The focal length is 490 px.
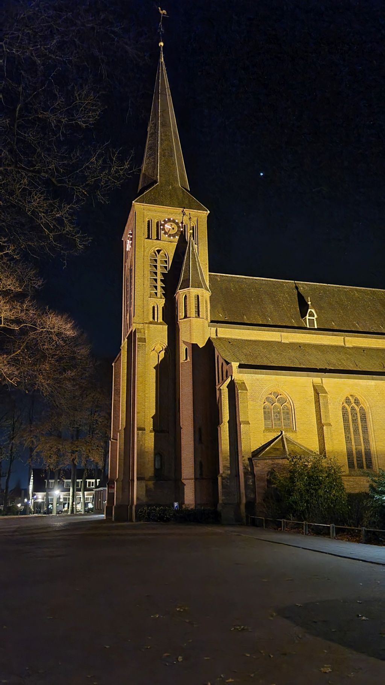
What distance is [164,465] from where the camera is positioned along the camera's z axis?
105 ft

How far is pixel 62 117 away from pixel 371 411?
28198mm

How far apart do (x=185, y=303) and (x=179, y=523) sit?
14239 millimetres

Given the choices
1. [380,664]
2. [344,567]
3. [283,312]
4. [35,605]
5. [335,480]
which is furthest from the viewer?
[283,312]

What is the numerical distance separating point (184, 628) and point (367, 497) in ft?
58.2

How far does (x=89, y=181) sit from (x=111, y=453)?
29.9 meters

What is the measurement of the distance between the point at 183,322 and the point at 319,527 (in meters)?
17.6

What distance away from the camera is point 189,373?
3212 cm

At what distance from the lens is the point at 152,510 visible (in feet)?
96.4

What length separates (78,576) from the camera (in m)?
10.4

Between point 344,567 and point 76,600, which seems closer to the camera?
point 76,600

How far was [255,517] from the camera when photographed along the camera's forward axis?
975 inches

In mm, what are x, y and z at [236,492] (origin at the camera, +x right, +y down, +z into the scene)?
(2468, 8380, 27578)

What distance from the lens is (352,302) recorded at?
138 feet

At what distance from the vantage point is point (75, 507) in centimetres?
5612

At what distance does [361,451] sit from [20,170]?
27.9 metres

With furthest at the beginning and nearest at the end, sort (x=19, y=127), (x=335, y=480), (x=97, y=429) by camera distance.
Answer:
(x=97, y=429) > (x=335, y=480) > (x=19, y=127)

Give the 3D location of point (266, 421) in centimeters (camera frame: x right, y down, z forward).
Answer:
(456, 487, 3047)

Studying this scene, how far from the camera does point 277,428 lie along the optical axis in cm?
3041

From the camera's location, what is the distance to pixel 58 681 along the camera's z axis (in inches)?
184

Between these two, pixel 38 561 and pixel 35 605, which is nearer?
pixel 35 605

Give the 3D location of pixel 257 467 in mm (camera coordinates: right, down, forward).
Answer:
(3543, 6759, 26812)

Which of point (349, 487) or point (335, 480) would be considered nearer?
point (335, 480)
